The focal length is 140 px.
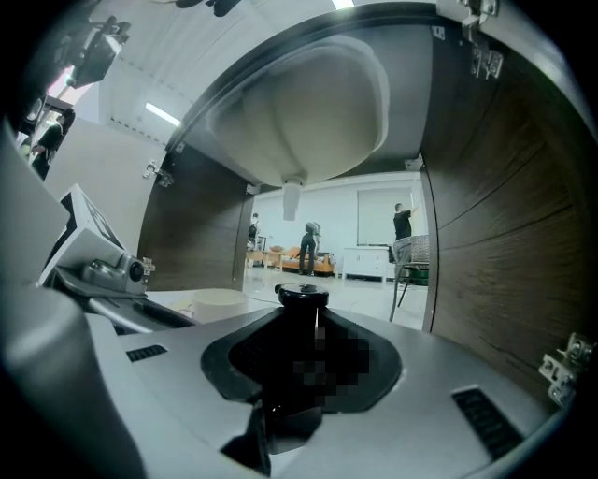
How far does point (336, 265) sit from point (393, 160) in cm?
362.0

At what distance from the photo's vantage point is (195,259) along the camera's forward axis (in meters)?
0.455

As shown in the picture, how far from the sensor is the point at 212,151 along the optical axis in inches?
17.48

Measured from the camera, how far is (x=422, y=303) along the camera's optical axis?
1107mm

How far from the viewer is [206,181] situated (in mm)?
481

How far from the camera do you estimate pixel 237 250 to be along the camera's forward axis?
0.629 meters

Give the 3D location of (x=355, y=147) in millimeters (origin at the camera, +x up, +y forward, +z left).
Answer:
(217, 282, -131)

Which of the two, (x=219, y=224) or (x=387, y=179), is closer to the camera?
(x=219, y=224)

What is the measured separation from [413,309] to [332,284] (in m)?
1.453

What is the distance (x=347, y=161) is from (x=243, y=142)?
260 millimetres

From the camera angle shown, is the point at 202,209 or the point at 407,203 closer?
the point at 202,209

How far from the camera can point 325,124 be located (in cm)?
23.2

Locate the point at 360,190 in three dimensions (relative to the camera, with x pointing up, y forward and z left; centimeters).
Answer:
(149.3, 391.7, -181.9)

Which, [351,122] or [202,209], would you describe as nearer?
[351,122]

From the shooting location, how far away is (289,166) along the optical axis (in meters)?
0.314

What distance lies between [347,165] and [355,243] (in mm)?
3686

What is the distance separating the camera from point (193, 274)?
0.446 meters
